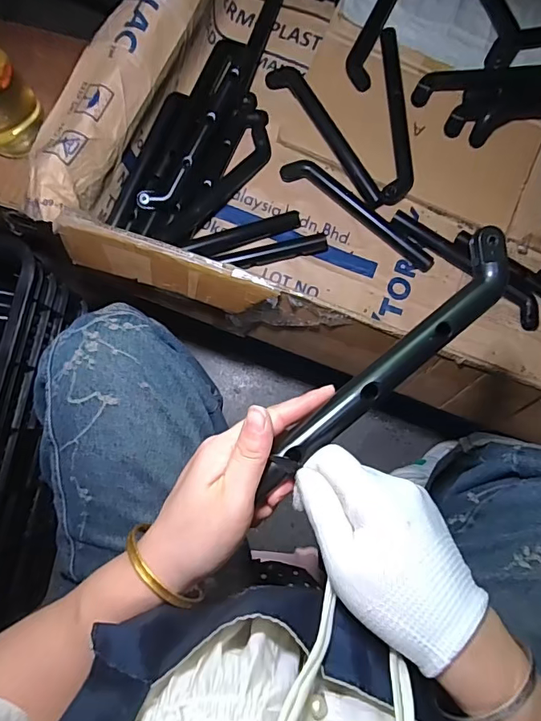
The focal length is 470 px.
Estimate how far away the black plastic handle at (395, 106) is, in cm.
66.8
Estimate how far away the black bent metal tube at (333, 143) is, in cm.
66.9
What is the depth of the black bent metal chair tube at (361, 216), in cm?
66.4
